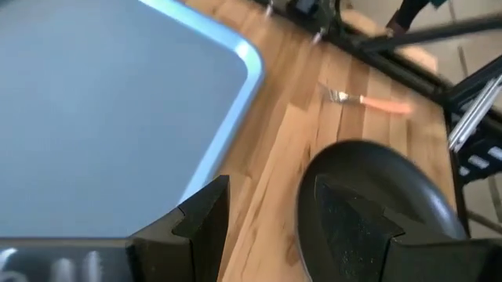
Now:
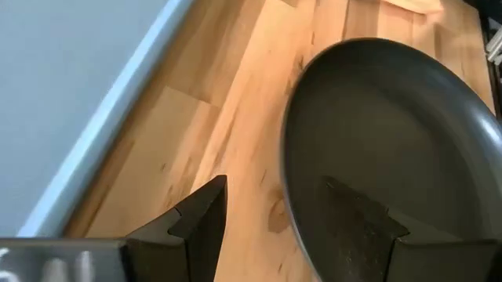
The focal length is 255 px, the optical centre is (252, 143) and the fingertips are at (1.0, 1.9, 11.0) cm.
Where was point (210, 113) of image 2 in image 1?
[252, 185]
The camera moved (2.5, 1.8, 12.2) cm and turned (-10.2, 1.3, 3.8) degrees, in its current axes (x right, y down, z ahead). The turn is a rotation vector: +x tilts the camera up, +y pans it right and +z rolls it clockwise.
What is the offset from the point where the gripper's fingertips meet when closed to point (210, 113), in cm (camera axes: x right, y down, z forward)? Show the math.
Match in image 1: (252, 185)
Lens distortion: small
With the camera's turn undone = (252, 185) rotated by (10.2, -1.3, -3.8) degrees = (247, 139)
Shift in x = 247 - 210 = 37 px
Pixels from centre = 247 - 252 = -5 px
Depth = (focal length * move right - pixels from centre * move ahead) / shift = (255 * 2.5 - (-5) * 12.2) / 37 = (637.5 - (-61)) / 37 = 698.5 / 37 = 18.9 cm
Right of the camera = (x - centre x) * depth / focal length = (210 - 252) * 18.9 / 255 = -3.1 cm
Down from the camera = (y - centre y) * depth / focal length = (113 - 143) * 18.9 / 255 = -2.2 cm
Offset = (right, down, depth) - fingertips = (-3.1, -2.2, 18.9) - (1.0, 1.9, 11.0) = (-4.1, -4.1, 7.9) cm
If I closed now, would that point be between the fingertips? no
